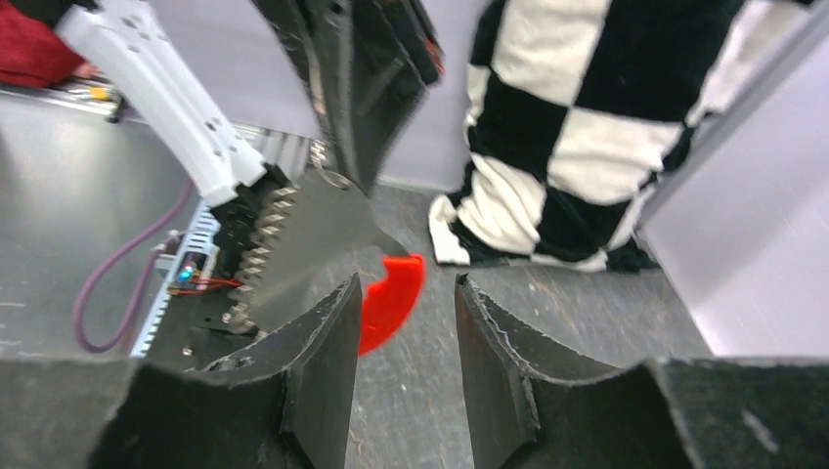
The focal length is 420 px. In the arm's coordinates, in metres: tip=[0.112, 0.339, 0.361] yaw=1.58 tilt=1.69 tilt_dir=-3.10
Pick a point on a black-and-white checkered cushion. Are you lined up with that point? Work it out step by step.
Black-and-white checkered cushion: pixel (596, 72)
Spot straight below the gripper: below the picture
Offset right in the picture ≈ 0.231 m
Offset up in the picture ≈ 0.383 m
Picture right, in the arm's axes = (cos(yaw), sin(yaw)) = (cos(1.58), sin(1.58)) = (-0.009, 1.000)
Picture up, in the arm's axes = (-sin(yaw), cos(yaw)) = (-1.000, -0.009)
Move = offset right × picture right + offset up × picture up = 0.231 × (-0.009, 1.000) + 0.383 × (-1.000, -0.009) = (-0.385, 0.228) m
Target = tip + move = (0.112, 0.339) + (-0.385, 0.228) = (-0.273, 0.567) m
Length of the move = √((-0.385)² + 0.228²) = 0.447 m
Lined up (within 0.02 m)? 0.447 ≥ 0.02, so no
